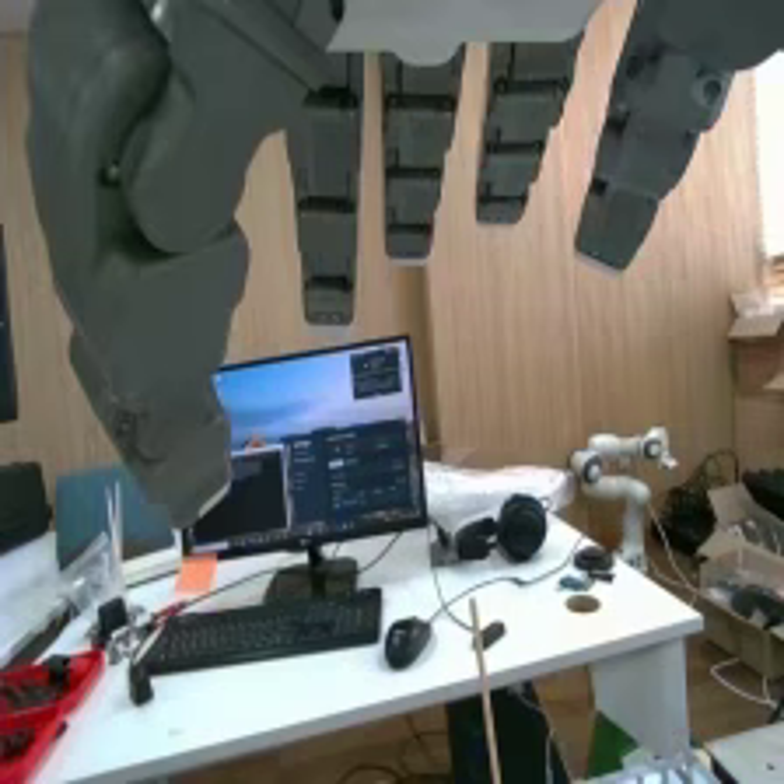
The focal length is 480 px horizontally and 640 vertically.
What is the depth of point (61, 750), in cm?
67.6
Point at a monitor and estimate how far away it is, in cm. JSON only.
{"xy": [323, 446], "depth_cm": 103.5}
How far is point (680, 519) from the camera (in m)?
2.723
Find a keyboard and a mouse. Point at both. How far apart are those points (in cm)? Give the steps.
Keyboard: pixel (278, 631), depth ≈ 86.2 cm
Mouse: pixel (407, 638), depth ≈ 75.6 cm
Offset in the image plane ≈ 23.3 cm
Depth offset = 86.2 - 75.6 = 10.6 cm
Distance = √(offset in the image plane² + depth offset²) = √(23.3² + 10.6²) = 25.6 cm
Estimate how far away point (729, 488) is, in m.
2.288
